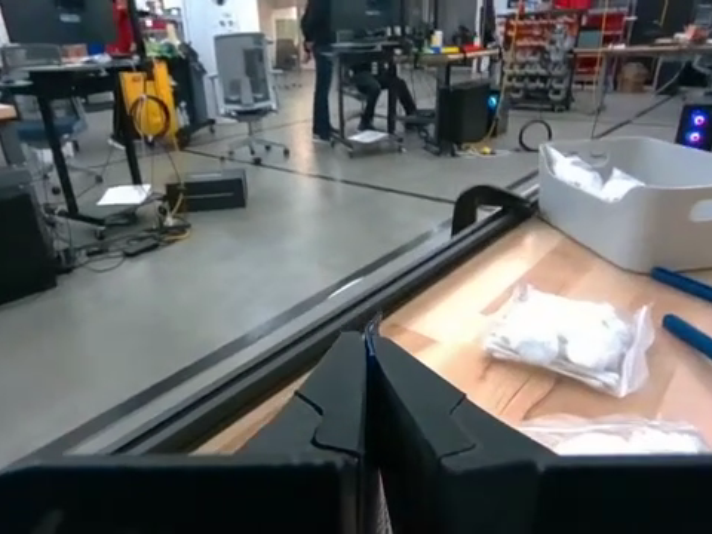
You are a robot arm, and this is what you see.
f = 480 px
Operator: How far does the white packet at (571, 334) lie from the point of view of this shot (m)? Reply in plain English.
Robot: I'd estimate 0.32 m.
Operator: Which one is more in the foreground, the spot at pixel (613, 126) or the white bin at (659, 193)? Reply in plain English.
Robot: Looks like the white bin at (659, 193).
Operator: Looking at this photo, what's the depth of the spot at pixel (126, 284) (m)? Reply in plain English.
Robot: It's roughly 2.28 m from the lens.
